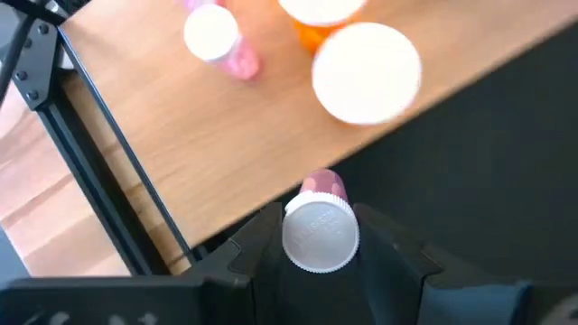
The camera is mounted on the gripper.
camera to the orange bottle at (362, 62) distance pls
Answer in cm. 13.2cm.
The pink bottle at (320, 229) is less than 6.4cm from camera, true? No.
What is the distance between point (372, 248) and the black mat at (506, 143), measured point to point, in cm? 21.0cm.
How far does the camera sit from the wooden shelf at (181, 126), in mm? 216mm.
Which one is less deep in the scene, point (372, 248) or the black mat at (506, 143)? Point (372, 248).
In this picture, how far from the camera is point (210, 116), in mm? 212mm.
